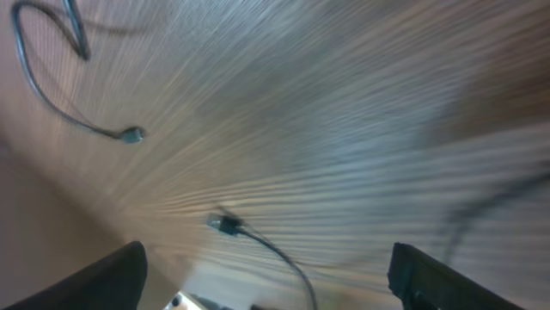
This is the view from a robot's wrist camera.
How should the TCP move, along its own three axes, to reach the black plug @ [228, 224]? Left by 1.5 in, down by 3.0 in and forward by 4.5 in
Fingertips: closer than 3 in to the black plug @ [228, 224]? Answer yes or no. No
